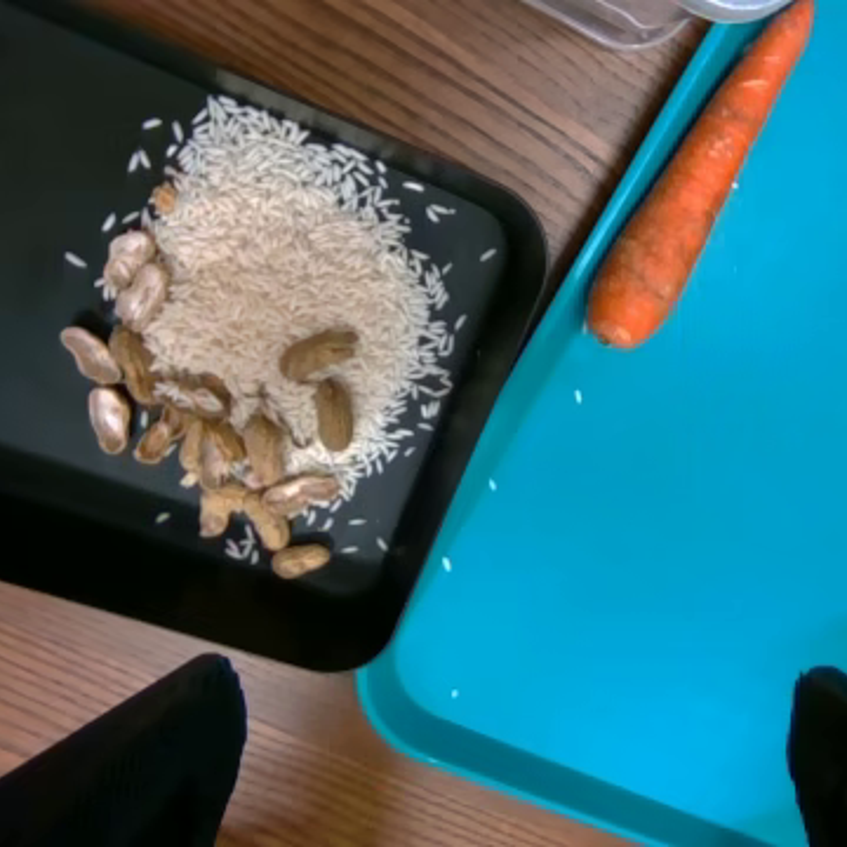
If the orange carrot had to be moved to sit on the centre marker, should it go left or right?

left

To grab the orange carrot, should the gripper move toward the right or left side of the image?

right

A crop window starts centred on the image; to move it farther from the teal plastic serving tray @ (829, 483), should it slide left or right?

left

